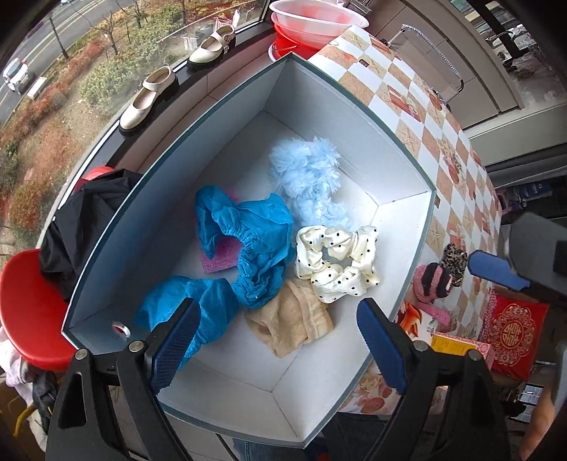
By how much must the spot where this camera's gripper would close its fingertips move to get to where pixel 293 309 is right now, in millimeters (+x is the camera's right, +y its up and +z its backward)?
(14, -27, -62)

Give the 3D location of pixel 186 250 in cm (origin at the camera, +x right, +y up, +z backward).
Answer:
(-8.9, -0.8, -19.9)

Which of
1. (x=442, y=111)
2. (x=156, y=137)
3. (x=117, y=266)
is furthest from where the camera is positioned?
(x=156, y=137)

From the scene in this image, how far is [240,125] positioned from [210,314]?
0.183m

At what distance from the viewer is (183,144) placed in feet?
0.387

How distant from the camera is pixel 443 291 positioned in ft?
0.771

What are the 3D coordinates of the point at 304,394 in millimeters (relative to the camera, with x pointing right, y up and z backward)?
(26, -145, -170)

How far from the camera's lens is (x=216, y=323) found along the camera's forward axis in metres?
0.156

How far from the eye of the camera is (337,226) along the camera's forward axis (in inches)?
8.29

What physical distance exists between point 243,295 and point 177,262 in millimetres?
83

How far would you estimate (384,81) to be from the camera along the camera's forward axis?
31.3cm

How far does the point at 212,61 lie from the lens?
55.3 centimetres

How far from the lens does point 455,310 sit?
338 millimetres

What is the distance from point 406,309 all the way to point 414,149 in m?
0.290

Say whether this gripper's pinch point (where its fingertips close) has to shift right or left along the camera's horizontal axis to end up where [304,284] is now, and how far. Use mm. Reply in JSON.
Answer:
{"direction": "right", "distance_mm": 25}

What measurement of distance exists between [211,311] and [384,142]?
0.718 ft

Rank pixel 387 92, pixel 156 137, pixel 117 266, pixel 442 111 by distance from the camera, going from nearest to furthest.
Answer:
pixel 117 266 < pixel 387 92 < pixel 442 111 < pixel 156 137

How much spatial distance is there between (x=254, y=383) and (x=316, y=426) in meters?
0.097

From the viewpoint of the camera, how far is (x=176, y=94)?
55.2 centimetres

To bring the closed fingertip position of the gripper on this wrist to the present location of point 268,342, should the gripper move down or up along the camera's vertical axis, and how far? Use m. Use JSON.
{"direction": "down", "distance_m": 0.060}

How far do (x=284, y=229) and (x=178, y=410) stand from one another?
0.502ft

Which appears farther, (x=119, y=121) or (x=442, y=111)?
(x=119, y=121)

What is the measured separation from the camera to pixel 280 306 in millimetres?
190

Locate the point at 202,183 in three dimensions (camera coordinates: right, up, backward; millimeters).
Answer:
(-77, 60, -207)

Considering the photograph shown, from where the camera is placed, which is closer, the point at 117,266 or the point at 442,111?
the point at 117,266

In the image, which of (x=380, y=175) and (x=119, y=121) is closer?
(x=380, y=175)

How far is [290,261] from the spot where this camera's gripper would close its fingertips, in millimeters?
66
